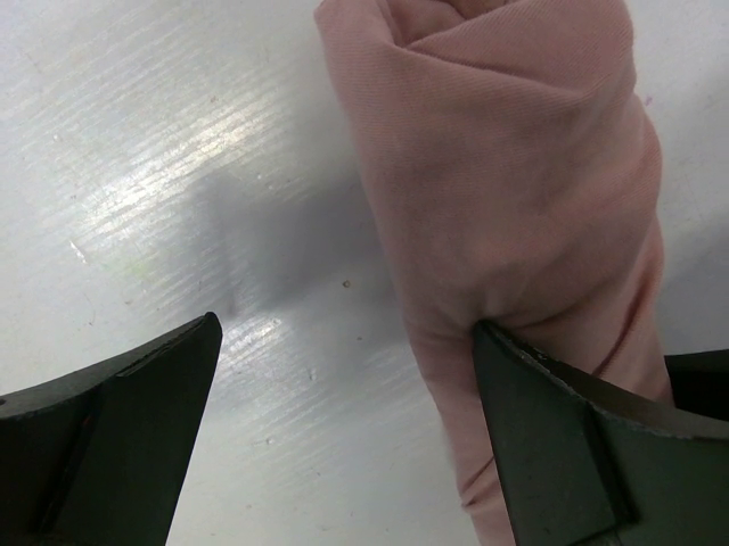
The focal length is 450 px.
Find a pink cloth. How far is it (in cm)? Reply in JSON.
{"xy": [507, 142], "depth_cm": 11.3}
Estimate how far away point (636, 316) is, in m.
0.136
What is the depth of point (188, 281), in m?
0.159
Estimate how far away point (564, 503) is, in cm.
8.2
